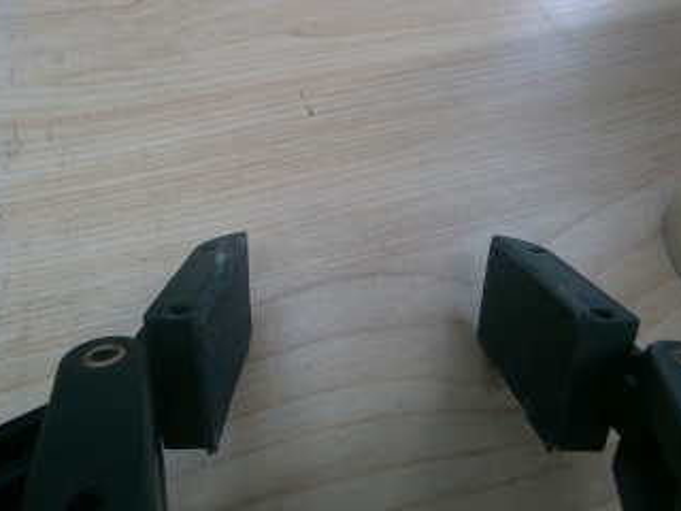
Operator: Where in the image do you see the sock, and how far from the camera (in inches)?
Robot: I can't spot any sock.
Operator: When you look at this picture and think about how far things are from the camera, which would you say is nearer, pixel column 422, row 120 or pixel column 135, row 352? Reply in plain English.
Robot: Of the two, pixel column 422, row 120 and pixel column 135, row 352, the one nearest the camera is pixel column 135, row 352.
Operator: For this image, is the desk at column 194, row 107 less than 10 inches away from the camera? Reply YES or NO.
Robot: YES.
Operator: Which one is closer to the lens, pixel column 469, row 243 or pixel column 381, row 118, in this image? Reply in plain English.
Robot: In the depth comparison of pixel column 469, row 243 and pixel column 381, row 118, the closer one is pixel column 469, row 243.
